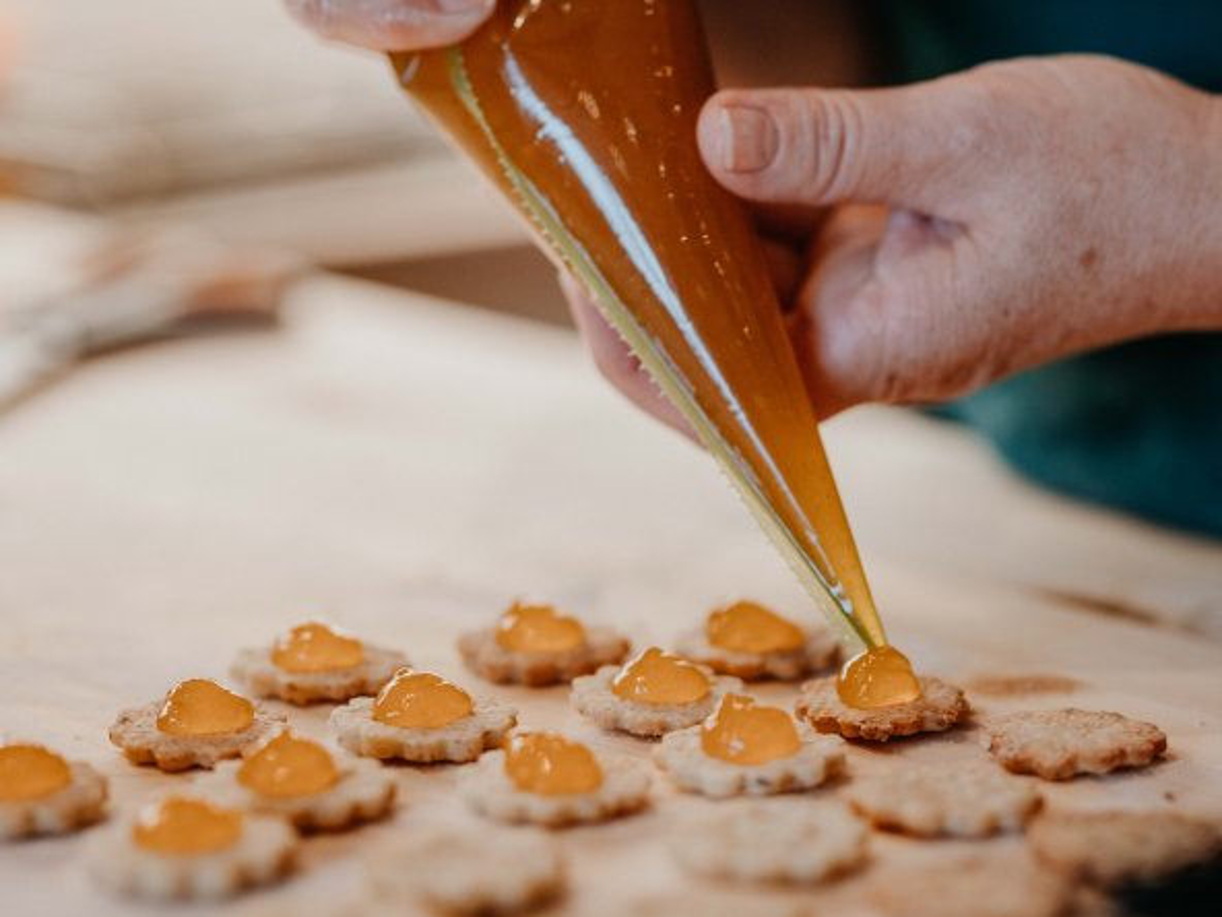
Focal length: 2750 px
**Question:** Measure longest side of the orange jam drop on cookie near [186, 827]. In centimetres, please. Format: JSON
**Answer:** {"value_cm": 1.9}

